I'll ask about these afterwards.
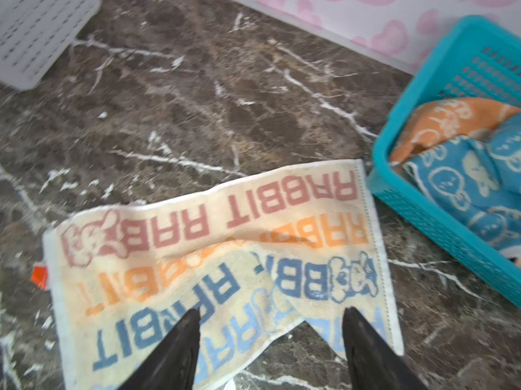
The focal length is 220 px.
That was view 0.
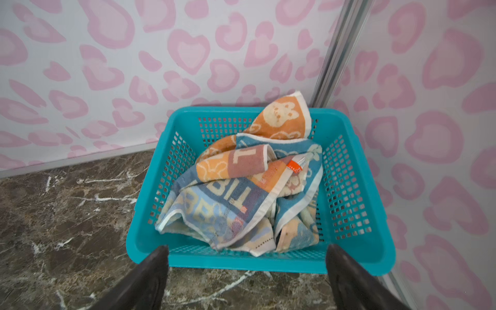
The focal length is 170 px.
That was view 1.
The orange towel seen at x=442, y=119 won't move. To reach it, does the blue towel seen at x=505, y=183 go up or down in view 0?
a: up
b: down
a

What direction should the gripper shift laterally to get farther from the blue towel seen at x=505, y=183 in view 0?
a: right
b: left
b

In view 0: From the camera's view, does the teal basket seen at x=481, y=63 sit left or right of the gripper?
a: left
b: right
b

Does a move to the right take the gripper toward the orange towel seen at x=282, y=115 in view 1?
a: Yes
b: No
a

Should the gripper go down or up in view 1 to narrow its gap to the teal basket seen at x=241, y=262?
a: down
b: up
a

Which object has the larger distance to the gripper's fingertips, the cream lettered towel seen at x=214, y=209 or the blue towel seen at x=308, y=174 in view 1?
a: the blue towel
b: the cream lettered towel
a

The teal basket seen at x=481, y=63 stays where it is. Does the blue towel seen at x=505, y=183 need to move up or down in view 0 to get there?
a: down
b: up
b

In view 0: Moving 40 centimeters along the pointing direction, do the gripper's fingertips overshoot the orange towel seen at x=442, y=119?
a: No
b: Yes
b

